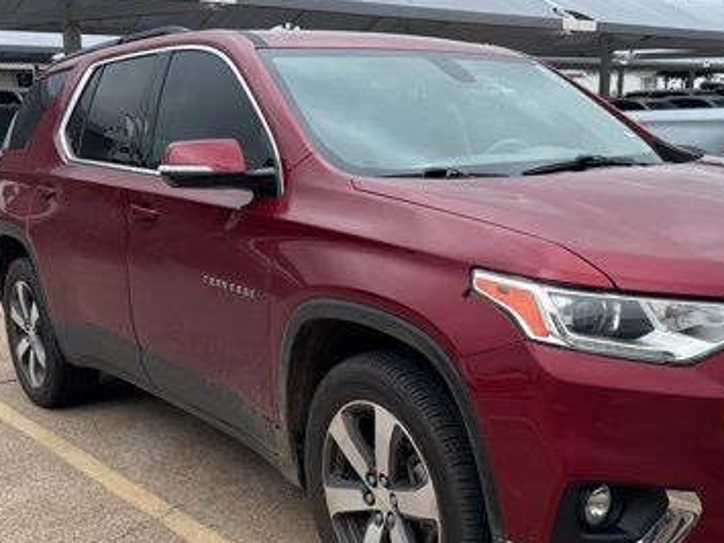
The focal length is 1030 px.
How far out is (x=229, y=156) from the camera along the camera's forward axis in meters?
3.32

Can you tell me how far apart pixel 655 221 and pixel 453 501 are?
91 cm

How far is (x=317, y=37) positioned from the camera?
13.4ft

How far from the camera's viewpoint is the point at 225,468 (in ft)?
14.9

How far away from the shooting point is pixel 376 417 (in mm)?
2911

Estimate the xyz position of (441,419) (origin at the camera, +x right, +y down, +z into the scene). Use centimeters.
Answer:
(21, 39, 268)

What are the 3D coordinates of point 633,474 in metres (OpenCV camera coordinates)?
(0.64, 0.48, 2.36)

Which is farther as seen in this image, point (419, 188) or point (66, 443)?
point (66, 443)

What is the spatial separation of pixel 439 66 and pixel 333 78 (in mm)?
496

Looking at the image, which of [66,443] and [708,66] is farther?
[708,66]

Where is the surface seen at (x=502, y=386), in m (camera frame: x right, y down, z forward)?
(0.34, 0.28, 2.47)

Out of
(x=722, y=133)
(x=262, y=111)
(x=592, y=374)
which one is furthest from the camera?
(x=722, y=133)

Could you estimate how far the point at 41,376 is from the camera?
549 cm

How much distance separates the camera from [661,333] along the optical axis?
2.37 metres

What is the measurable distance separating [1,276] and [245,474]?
226 centimetres

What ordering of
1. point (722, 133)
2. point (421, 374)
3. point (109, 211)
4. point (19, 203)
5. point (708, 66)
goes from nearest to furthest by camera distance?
point (421, 374), point (109, 211), point (19, 203), point (722, 133), point (708, 66)

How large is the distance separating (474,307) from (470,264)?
11 centimetres

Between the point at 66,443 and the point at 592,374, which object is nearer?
the point at 592,374

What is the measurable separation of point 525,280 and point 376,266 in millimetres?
536

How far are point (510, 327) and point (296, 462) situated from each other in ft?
3.99

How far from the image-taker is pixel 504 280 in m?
2.52

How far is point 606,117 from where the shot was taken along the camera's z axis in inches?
166

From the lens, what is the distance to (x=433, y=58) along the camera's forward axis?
13.4ft
